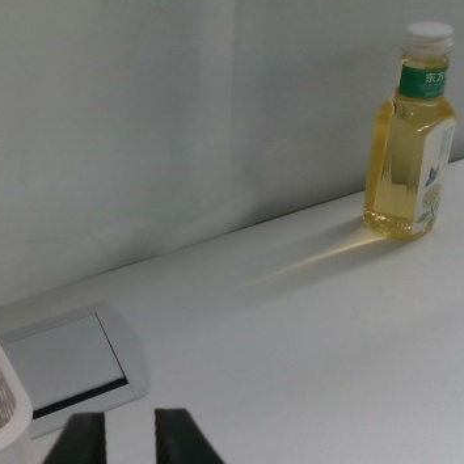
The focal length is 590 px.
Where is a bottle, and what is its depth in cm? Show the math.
Pixel: (417, 118)
Opposite edges: (392, 238), (434, 23)
Size in pixels = sqrt((434 - 392)^2 + (238 - 23)^2) = 219 px
Physical size: about 20.0 cm
Depth = focal length * physical size / size in pixels = 590 * 20.0 / 219 = 53.9 cm
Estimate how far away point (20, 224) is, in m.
0.525
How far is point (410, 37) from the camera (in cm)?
47.5
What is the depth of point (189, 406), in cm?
45.9
